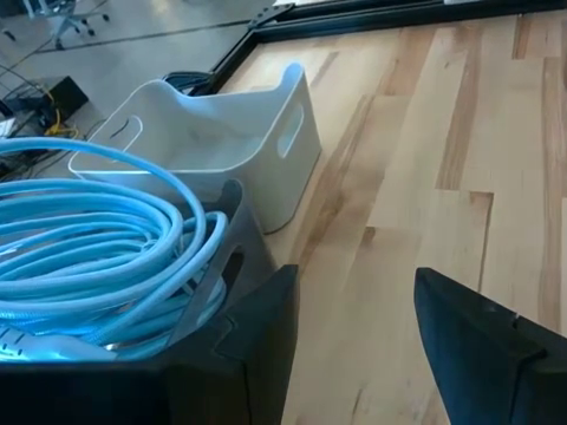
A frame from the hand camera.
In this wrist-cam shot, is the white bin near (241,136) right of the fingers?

No

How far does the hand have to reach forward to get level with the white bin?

About 32.7cm

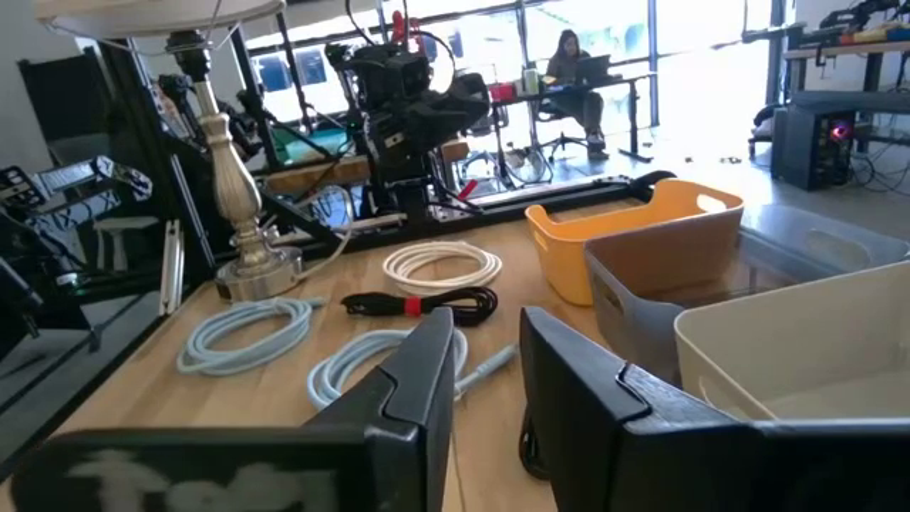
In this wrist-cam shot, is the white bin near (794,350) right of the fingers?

Yes

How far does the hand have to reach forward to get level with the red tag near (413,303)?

About 36.9cm

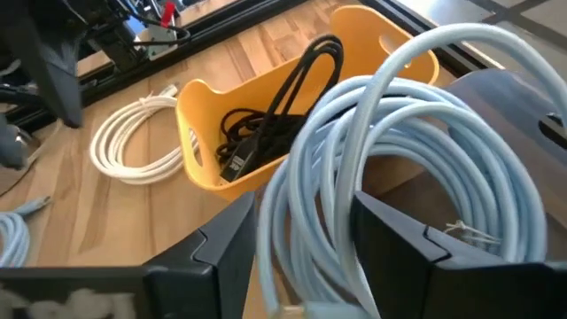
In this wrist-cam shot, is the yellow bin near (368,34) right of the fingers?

Yes

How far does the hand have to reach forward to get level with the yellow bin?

About 21.5cm

